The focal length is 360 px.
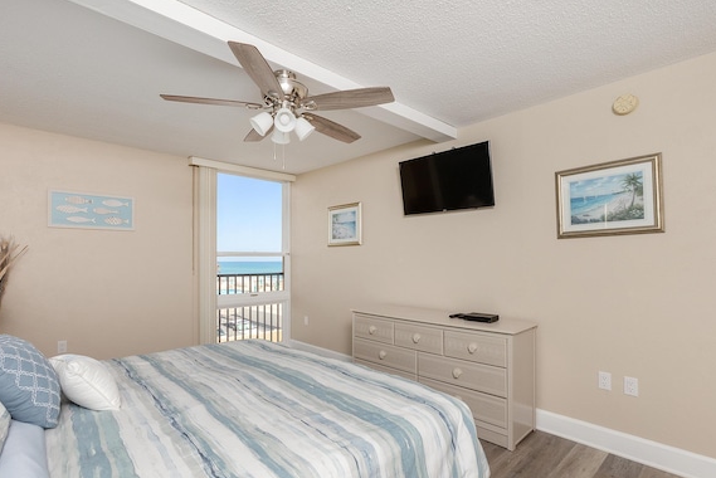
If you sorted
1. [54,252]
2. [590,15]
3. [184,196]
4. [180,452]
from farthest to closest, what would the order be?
1. [184,196]
2. [54,252]
3. [590,15]
4. [180,452]

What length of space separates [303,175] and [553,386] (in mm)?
3737

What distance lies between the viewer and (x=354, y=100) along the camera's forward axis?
1.85 m

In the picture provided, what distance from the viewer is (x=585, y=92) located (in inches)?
101

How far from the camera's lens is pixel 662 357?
2.26 meters

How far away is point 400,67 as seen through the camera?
87.6 inches

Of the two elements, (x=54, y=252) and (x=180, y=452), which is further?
(x=54, y=252)

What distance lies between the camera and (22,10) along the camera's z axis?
5.48 ft

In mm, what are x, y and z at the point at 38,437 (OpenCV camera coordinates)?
(-1075, 667, 1182)

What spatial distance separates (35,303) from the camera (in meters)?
3.22

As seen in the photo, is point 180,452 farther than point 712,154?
No

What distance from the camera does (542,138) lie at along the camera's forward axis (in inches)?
110

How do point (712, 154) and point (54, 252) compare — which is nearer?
point (712, 154)

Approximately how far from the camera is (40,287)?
10.7 ft

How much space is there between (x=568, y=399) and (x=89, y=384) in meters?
2.91

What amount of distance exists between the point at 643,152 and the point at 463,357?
1.78m

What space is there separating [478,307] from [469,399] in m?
0.79

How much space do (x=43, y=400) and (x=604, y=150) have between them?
3.29m

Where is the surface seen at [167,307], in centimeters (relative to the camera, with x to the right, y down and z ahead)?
(-214, 77, 400)

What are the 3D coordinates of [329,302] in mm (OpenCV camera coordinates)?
(-370, 804, 4545)

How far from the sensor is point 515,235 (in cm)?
292

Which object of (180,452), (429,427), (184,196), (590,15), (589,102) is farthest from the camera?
(184,196)

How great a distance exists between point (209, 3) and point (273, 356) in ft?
6.34
